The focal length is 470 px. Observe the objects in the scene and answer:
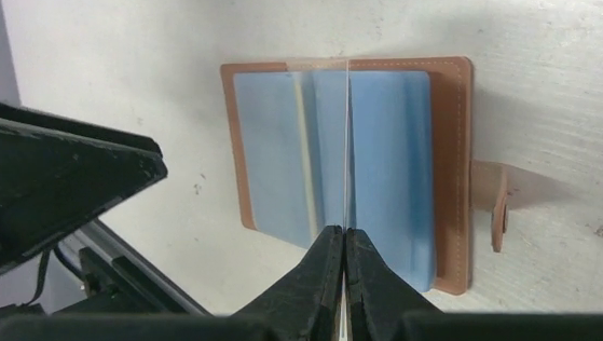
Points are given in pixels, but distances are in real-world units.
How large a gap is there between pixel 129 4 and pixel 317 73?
0.19m

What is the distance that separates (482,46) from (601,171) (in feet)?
0.21

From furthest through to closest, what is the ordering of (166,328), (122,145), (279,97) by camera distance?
1. (279,97)
2. (122,145)
3. (166,328)

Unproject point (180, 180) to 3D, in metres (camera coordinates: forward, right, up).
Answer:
(0.369, -0.091, -0.008)

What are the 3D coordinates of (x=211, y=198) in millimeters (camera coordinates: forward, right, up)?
(343, -63, -20)

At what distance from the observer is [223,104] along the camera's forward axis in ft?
0.99

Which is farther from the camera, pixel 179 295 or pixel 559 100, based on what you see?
pixel 179 295

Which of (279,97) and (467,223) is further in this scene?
(279,97)

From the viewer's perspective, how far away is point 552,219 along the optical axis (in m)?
0.17

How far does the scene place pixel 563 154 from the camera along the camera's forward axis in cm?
16.1

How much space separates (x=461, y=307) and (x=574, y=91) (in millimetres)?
109

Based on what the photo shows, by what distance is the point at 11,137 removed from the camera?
7.85 inches

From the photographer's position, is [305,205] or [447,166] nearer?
[447,166]

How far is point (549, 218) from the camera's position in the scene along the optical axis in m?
0.17

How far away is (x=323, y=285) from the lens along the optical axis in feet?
0.30

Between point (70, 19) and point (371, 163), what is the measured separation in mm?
346

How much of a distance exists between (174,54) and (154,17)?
0.03 m

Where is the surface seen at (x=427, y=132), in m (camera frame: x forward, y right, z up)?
(0.194, 0.054, 0.016)

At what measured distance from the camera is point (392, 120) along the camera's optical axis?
0.651ft

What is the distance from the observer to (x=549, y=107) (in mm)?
161

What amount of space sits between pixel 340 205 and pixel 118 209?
12.09 inches

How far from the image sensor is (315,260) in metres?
0.11

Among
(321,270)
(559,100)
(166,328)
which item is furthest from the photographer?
(559,100)
